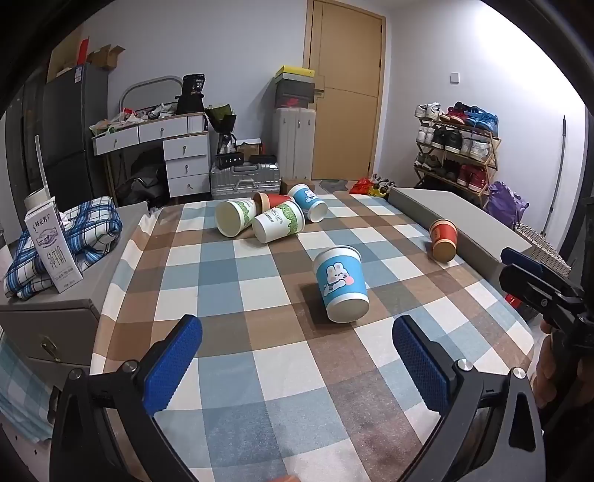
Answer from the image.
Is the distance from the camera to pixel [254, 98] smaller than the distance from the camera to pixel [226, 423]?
No

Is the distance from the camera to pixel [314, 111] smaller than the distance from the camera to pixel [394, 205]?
No

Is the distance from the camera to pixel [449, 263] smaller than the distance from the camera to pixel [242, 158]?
Yes

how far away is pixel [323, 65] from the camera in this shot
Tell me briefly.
1.64m, roughly.

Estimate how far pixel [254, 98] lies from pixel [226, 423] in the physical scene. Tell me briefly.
~2.20m

